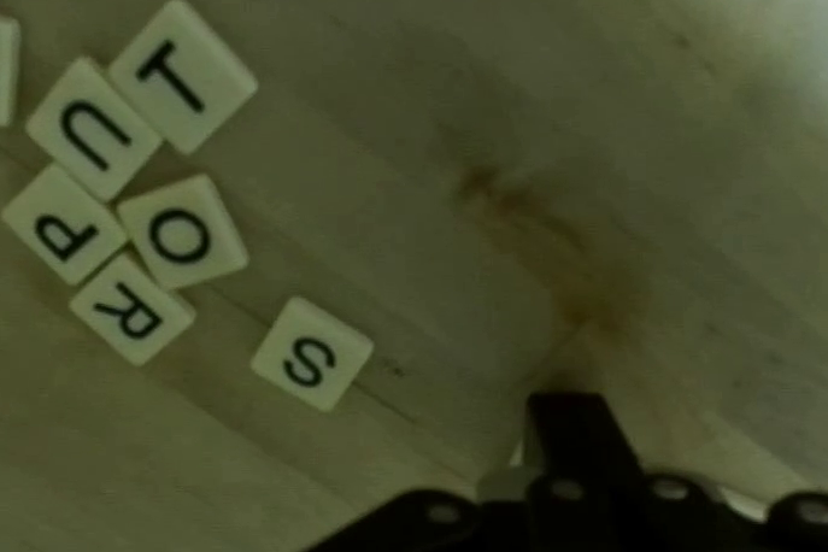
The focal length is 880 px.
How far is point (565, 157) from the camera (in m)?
0.146
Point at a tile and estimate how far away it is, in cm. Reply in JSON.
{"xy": [178, 74], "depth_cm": 14.5}
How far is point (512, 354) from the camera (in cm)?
16.8
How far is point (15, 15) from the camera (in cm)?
14.7
